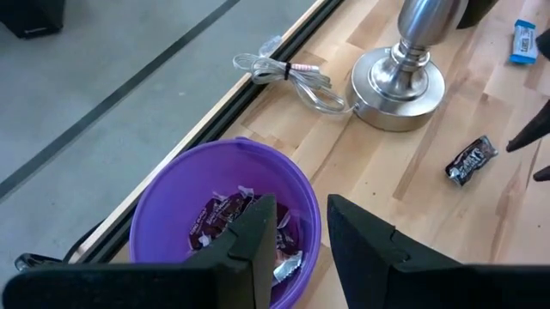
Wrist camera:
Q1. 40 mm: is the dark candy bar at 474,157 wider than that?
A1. No.

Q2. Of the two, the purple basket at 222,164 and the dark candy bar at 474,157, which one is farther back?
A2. The dark candy bar.

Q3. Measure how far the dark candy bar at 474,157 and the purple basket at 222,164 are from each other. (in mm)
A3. 306 mm.

